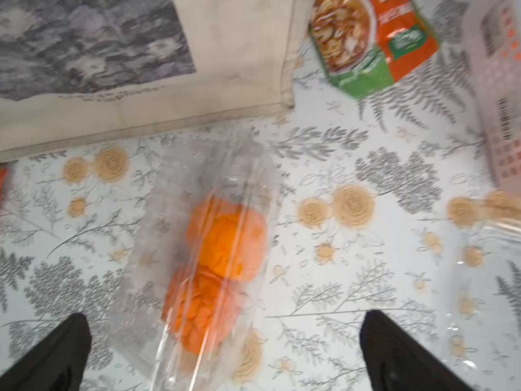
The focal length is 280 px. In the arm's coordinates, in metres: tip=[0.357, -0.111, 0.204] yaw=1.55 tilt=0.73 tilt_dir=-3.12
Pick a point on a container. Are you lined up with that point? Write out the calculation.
Container: at (191, 281)
Spot straight below the gripper: (227, 279)
Gap right in the picture ≈ -0.029 m
Gap up in the picture ≈ -0.003 m
Picture right, in the arm's axes = (cos(yaw), sin(yaw)) = (cos(1.55), sin(1.55)) = (0.021, 1.000)
Picture up, in the arm's axes = (-sin(yaw), cos(yaw)) = (-1.000, 0.021)
Move = gap right × picture right + gap up × picture up = -0.029 × (0.021, 1.000) + (-0.003) × (-1.000, 0.021) = (0.002, -0.029) m
Target = tip + move = (0.357, -0.111) + (0.002, -0.029) = (0.359, -0.140) m
Length of the move = √(0.002² + (-0.029)²) = 0.029 m
Lined up (within 0.02 m)? 0.029 ≥ 0.02, so no
